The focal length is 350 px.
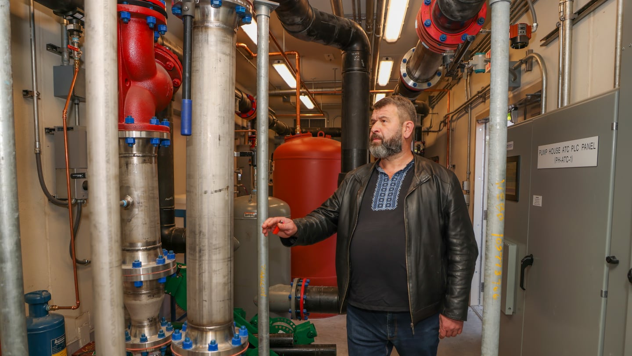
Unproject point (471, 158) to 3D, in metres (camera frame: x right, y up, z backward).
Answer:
(1.85, 0.24, -4.19)

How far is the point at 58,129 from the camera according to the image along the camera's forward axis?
6.72 feet

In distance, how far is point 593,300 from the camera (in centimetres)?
138

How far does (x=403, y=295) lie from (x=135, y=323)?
1.15 m

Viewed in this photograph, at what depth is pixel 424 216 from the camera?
4.72 ft

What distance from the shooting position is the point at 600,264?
1353 mm

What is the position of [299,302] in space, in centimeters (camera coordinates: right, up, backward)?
(-10, -72, -204)

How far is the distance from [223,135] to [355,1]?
2753 mm

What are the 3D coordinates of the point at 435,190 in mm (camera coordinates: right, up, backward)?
(499, -52, -1466)

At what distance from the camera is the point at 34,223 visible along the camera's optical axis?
2045mm

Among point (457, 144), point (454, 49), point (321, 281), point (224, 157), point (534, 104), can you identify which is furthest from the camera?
point (457, 144)

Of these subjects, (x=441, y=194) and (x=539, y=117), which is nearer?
(x=441, y=194)

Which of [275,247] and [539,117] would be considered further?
[275,247]

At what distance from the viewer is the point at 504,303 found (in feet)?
6.81

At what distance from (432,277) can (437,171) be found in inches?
17.5

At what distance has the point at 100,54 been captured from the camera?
0.88 m

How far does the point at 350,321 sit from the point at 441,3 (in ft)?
5.07

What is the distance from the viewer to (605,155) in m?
1.33

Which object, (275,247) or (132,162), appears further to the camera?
(275,247)

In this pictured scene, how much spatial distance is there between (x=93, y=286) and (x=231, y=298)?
1.85 feet

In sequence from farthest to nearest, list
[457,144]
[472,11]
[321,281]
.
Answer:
[457,144], [321,281], [472,11]

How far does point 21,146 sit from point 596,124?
280 cm

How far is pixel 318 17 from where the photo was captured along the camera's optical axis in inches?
108
